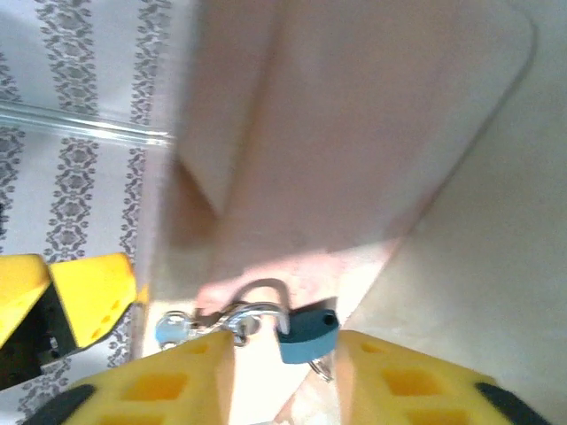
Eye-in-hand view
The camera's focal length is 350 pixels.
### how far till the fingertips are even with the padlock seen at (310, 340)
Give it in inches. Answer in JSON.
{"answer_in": 0.8}

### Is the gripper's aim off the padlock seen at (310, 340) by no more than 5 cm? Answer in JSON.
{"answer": true}

